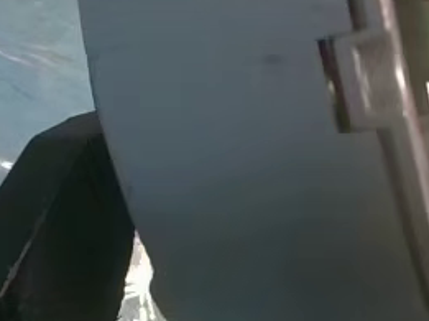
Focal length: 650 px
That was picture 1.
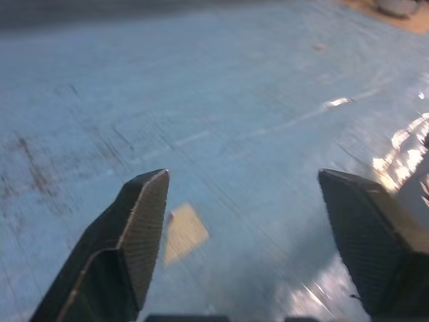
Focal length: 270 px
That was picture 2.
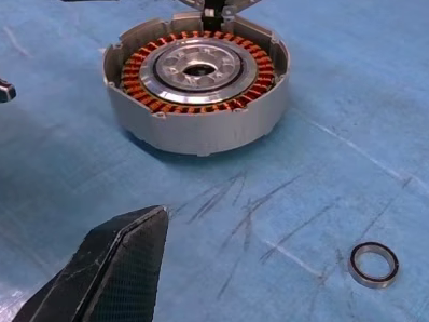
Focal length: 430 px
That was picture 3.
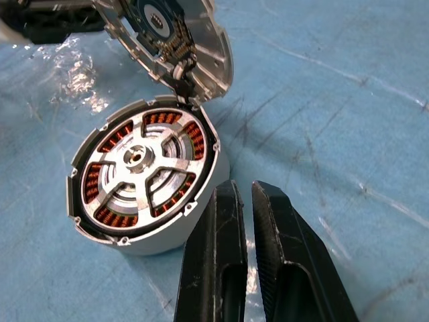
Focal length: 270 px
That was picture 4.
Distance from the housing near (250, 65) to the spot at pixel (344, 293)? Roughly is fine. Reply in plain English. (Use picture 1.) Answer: 0.03 m or so.
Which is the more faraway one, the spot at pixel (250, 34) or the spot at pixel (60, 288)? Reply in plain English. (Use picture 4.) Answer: The spot at pixel (250, 34).
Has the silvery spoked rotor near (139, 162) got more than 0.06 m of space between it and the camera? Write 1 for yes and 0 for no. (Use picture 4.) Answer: 1
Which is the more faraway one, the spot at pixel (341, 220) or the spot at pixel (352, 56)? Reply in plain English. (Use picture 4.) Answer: The spot at pixel (352, 56) is more distant.
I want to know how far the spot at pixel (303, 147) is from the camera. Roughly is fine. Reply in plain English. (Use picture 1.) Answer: Close to 0.06 m.
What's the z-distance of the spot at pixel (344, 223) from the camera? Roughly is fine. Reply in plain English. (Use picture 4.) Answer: 0.13 m from the camera.
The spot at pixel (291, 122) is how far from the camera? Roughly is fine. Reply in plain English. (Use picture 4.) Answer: About 0.17 m from the camera.
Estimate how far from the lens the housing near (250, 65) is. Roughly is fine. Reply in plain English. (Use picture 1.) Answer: The housing near (250, 65) sits about 0.06 m away.
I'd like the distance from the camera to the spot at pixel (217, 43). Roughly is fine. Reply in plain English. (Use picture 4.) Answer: Its depth is about 0.11 m.
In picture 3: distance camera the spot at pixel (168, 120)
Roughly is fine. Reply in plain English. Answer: 0.21 m.
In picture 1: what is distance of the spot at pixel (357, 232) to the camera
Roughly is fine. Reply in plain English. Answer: The camera is 0.06 m from the spot at pixel (357, 232).
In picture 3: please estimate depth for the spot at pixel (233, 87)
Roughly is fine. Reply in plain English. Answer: Approximately 0.23 m.
